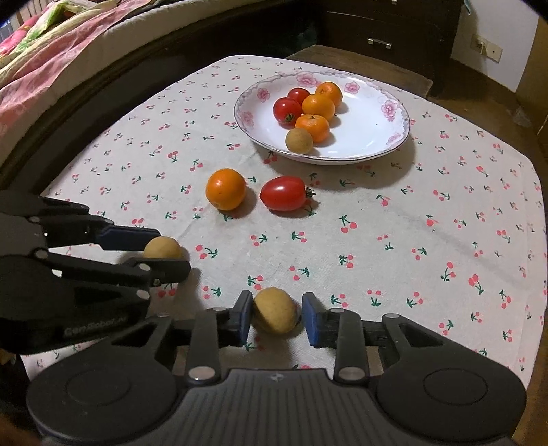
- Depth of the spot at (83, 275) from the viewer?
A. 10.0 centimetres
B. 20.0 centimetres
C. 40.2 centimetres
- A.
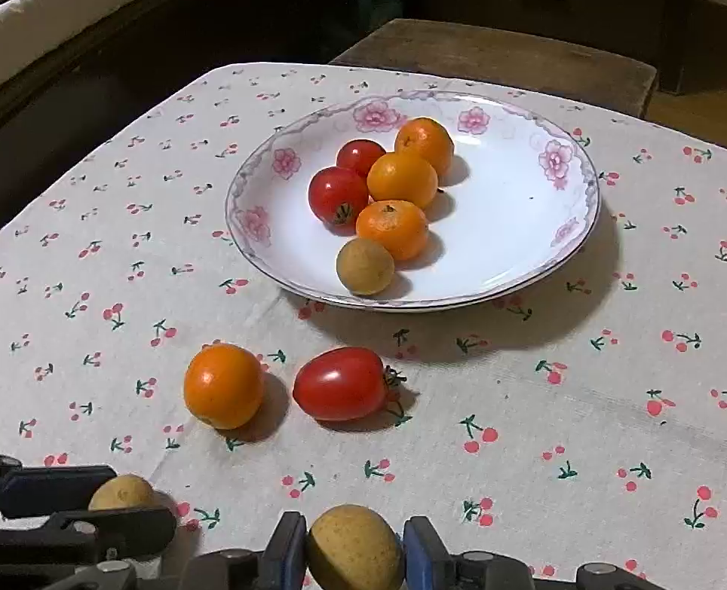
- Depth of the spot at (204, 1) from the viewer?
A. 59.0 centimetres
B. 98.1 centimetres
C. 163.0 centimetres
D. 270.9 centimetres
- A.
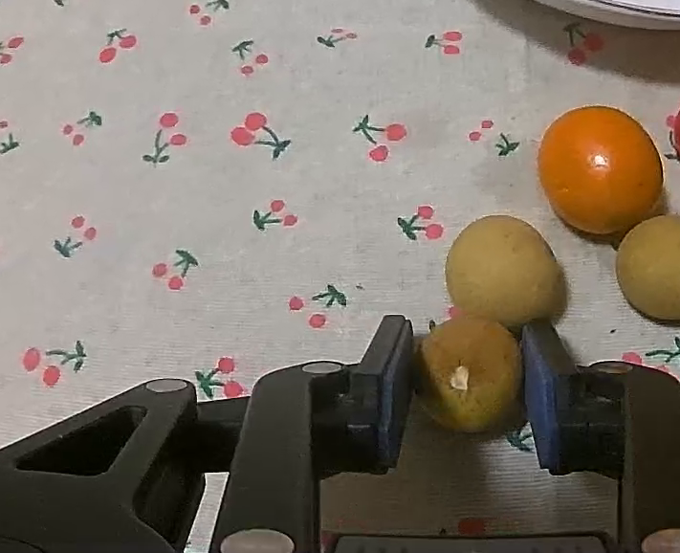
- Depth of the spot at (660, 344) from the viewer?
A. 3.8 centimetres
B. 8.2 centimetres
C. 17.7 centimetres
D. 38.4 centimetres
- C.
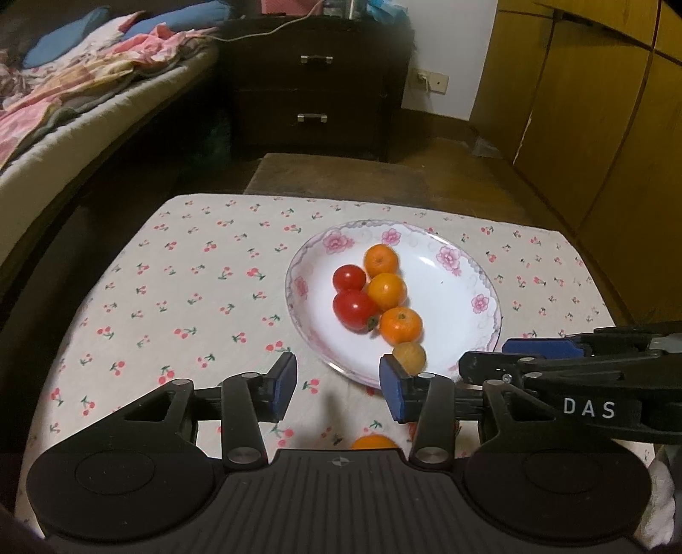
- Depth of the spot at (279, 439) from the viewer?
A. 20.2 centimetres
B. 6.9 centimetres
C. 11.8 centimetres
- A.
